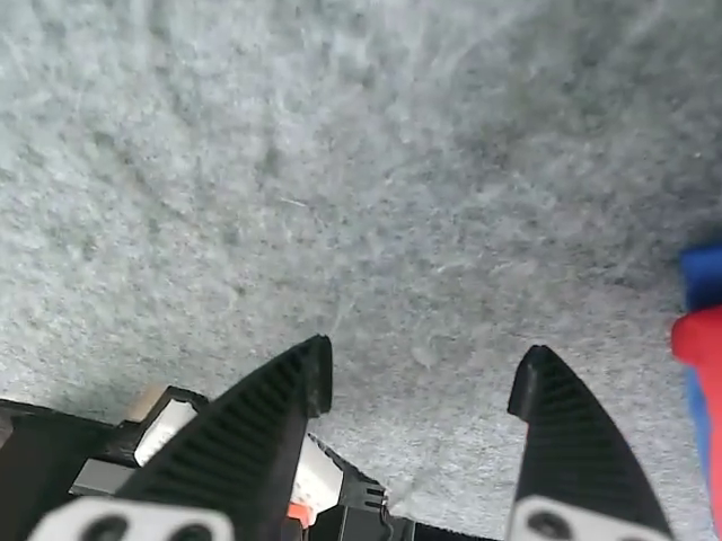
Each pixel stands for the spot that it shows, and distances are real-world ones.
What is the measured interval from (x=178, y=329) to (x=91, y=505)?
142 mm

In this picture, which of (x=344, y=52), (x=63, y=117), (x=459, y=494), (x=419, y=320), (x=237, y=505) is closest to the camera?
(x=237, y=505)

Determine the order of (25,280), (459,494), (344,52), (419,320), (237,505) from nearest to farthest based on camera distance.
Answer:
1. (237,505)
2. (344,52)
3. (419,320)
4. (25,280)
5. (459,494)

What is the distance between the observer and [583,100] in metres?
0.12

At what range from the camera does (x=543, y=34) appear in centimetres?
11.1

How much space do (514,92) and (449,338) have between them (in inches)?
3.62

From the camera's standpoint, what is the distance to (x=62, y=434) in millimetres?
287

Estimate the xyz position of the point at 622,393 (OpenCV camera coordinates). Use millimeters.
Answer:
(92, 45, 188)

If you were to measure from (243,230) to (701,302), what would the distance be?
0.14m

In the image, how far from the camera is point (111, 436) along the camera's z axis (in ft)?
0.95

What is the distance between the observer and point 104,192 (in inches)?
6.54

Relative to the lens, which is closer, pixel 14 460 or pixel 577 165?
pixel 577 165

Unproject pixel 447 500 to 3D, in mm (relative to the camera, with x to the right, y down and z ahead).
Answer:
(41, 124, 275)

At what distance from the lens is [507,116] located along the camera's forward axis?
0.410 feet

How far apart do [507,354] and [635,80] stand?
0.333 feet

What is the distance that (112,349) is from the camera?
0.758 feet

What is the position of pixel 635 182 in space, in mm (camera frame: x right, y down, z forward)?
(67, -23, 130)

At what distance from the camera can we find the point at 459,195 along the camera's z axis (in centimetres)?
14.3

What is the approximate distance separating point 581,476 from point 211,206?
0.13 metres

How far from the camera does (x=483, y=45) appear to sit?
11.5 cm

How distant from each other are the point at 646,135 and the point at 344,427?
0.18 meters

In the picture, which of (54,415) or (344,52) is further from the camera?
(54,415)

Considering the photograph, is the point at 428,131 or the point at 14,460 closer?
the point at 428,131
